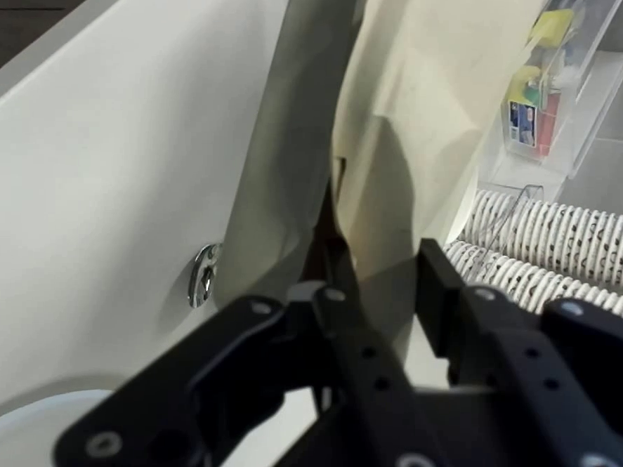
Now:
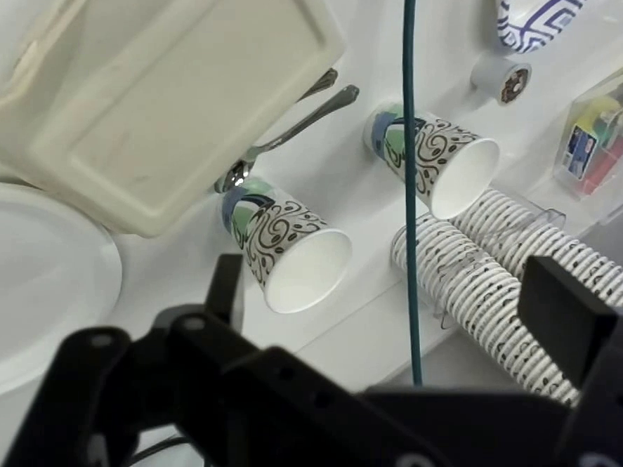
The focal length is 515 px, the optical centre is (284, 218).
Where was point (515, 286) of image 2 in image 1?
[532, 271]
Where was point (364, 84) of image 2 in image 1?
hidden
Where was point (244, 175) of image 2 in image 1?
hidden
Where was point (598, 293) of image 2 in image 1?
[606, 247]
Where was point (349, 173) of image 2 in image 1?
hidden
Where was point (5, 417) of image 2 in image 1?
out of view
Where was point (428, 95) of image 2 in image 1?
hidden
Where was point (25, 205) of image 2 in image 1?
[54, 415]
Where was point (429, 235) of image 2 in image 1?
hidden
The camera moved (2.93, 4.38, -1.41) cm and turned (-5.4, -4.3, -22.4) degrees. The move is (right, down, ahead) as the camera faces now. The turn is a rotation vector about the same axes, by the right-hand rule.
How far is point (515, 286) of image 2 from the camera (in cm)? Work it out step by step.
Match in image 1: (532, 271)
Lens distortion: small
Without the rotation = (532, 271) rotated by (5.4, 4.3, 22.4) degrees = (546, 325)
Shift in y = 325 − 286 = 39 px
Pixels from centre = 325 − 218 = 107 px
Depth = (focal length × move down − pixels from centre × move ahead) / shift = (515 × 4.38 − 107 × (-1.41)) / 39 = (2255.7 − (-150.87)) / 39 = 2406.57 / 39 = 61.7 cm
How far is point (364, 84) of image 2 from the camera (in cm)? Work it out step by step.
Match in image 1: hidden, so can't triangulate
Depth ≈ 49.0 cm
